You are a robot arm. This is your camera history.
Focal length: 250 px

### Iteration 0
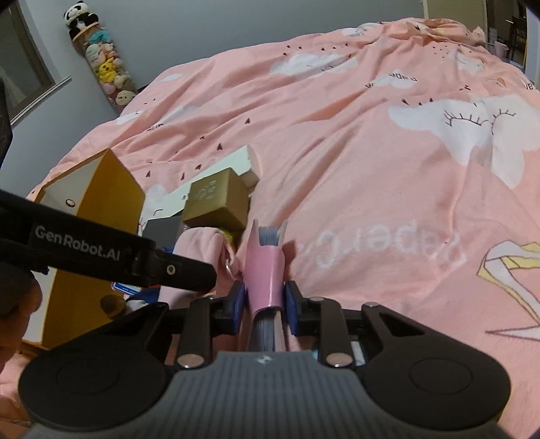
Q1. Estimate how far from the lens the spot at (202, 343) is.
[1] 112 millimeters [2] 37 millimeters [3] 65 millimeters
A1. [3] 65 millimeters

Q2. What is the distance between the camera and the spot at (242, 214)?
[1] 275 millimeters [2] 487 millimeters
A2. [1] 275 millimeters

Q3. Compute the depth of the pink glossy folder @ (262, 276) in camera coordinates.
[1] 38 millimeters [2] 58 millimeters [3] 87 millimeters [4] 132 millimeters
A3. [4] 132 millimeters

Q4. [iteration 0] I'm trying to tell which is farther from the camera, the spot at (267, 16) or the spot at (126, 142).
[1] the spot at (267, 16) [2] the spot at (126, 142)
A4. [1] the spot at (267, 16)


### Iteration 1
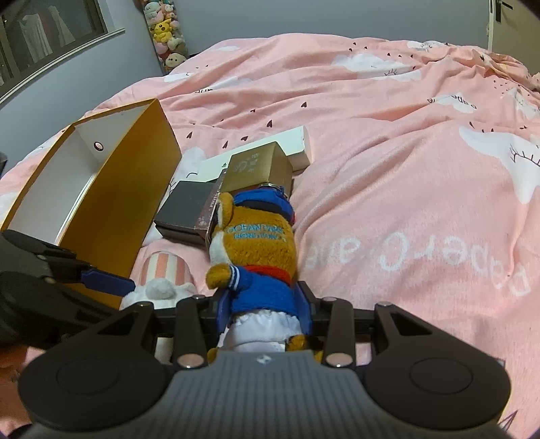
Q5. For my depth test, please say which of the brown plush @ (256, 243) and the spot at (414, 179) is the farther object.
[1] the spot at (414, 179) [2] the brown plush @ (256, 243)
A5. [1] the spot at (414, 179)

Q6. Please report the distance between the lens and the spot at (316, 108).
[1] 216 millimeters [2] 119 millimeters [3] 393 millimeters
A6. [3] 393 millimeters


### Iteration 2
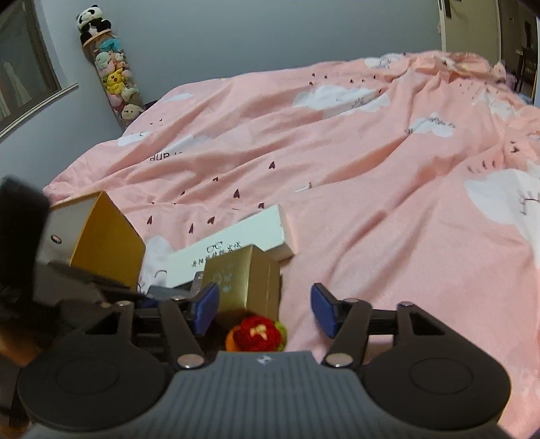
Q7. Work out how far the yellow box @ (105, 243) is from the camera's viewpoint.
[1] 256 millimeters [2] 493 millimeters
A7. [1] 256 millimeters

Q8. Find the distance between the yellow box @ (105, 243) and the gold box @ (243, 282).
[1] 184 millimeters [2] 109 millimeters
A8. [1] 184 millimeters

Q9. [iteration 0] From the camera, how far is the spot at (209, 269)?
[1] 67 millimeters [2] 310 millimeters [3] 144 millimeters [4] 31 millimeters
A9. [3] 144 millimeters

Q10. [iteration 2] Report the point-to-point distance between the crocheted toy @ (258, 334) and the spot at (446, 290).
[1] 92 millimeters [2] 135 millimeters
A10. [2] 135 millimeters

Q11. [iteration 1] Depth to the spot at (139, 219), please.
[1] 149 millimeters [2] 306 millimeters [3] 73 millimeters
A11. [2] 306 millimeters

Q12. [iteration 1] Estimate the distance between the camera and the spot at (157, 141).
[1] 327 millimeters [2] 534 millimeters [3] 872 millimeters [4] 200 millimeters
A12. [1] 327 millimeters

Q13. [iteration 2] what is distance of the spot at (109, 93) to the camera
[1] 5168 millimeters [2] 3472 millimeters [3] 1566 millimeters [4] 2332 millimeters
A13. [3] 1566 millimeters

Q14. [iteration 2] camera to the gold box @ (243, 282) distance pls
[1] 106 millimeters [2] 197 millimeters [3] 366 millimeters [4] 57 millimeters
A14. [2] 197 millimeters

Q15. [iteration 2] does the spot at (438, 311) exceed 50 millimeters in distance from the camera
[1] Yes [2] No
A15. [1] Yes

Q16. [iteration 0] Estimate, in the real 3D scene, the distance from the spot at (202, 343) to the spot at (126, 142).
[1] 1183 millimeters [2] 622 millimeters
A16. [2] 622 millimeters

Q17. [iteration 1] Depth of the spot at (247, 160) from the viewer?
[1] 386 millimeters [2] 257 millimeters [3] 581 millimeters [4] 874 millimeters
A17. [2] 257 millimeters

